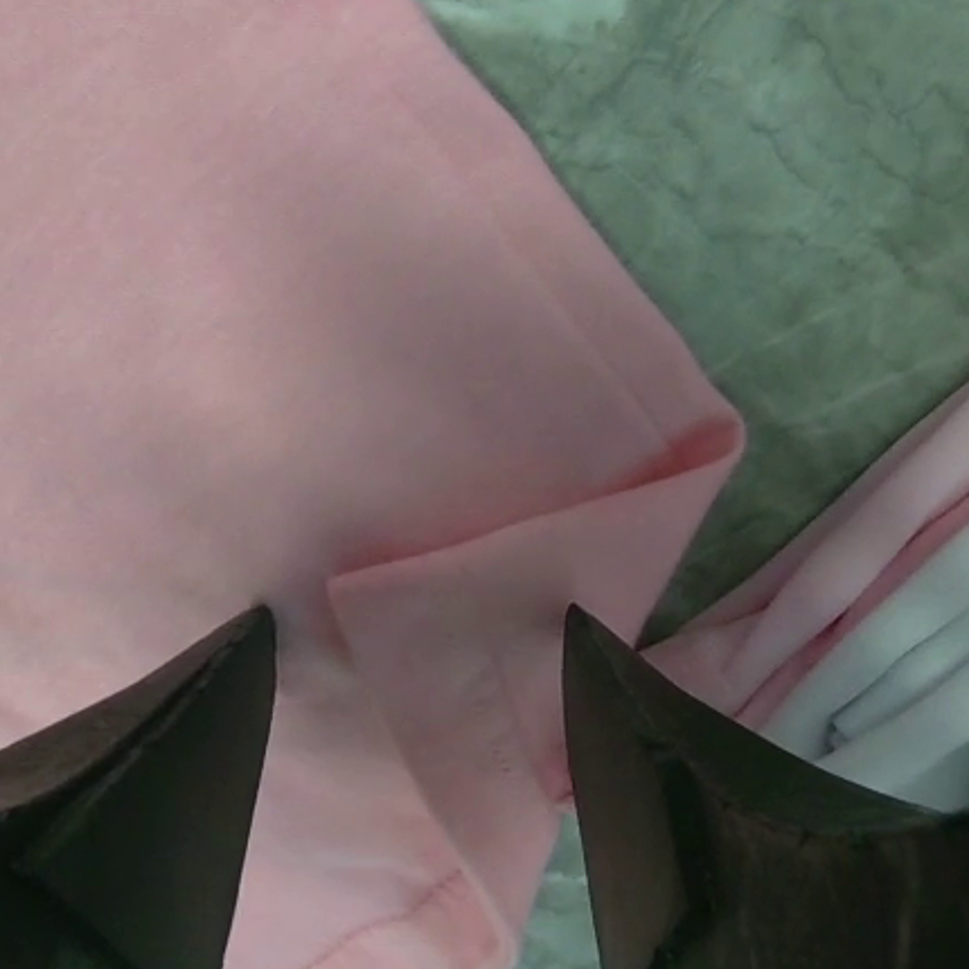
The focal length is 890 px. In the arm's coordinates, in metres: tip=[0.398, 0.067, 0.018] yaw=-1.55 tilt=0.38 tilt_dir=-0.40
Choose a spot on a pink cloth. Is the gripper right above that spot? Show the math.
Pink cloth: at (145, 309)
Going straight down, the gripper lands at: (413, 622)
Error right in the image ≈ -0.035 m
Error up in the image ≈ 0.056 m
Image right, in the arm's axes = (cos(yaw), sin(yaw)) = (cos(-1.55), sin(-1.55)) = (0.021, -1.000)
Image up, in the arm's axes = (-sin(yaw), cos(yaw)) = (1.000, 0.021)
Move = error right × image right + error up × image up = -0.035 × (0.021, -1.000) + 0.056 × (1.000, 0.021) = (0.055, 0.036) m
Target = tip + move = (0.398, 0.067) + (0.055, 0.036) = (0.453, 0.103) m
Distance to move = √(0.055² + 0.036²) = 0.066 m
Lined up (within 0.02 m)? 0.066 ≥ 0.02, so no
